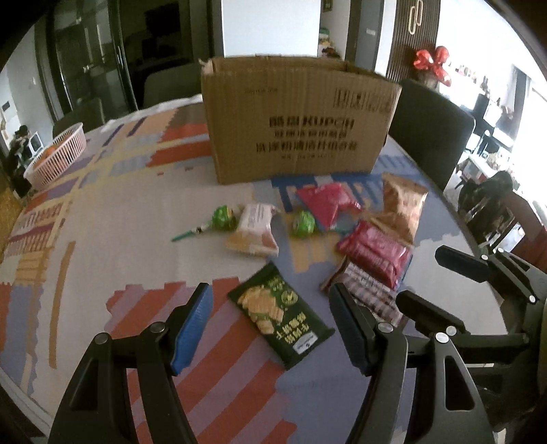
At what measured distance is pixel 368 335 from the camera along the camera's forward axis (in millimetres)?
69

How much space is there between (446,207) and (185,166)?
436 millimetres

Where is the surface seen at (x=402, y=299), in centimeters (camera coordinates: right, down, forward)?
(8.6, 4.4, 11.2)

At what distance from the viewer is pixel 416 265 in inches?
7.96

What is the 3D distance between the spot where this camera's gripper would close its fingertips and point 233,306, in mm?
68

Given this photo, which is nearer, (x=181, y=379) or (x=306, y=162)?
(x=181, y=379)

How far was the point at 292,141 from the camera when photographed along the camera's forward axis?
231mm

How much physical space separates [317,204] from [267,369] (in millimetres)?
168

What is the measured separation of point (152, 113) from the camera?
1.596 ft

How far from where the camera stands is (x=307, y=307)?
170 mm

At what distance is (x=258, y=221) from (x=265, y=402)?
0.540 feet

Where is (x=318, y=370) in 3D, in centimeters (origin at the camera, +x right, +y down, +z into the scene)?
(4.0, 11.5, 14.5)

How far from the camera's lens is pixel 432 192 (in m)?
0.279

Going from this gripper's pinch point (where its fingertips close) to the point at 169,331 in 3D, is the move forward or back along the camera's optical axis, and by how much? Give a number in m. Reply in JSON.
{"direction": "back", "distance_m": 0.059}

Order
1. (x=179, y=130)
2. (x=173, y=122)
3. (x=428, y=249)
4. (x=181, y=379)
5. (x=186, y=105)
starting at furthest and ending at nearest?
(x=186, y=105), (x=173, y=122), (x=179, y=130), (x=428, y=249), (x=181, y=379)

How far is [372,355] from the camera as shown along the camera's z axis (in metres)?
0.061

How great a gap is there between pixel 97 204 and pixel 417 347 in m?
0.410

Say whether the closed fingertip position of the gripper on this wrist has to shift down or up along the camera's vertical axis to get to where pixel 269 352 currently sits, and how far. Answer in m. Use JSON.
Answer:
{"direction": "down", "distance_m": 0.066}

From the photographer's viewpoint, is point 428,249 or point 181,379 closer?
point 181,379

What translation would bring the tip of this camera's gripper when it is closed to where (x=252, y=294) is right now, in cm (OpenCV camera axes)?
(-1.6, 2.0, 4.7)

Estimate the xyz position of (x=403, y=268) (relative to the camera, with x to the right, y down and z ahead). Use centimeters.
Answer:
(14.4, 3.9, 19.2)

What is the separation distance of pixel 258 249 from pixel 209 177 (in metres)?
0.149

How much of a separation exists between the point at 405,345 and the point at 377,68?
2882 millimetres

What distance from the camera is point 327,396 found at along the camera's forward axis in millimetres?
129

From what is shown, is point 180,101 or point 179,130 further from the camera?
point 180,101

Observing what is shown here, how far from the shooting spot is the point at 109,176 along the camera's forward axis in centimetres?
30.4

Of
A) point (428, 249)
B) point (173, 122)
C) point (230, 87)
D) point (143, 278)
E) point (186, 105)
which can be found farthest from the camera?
point (186, 105)
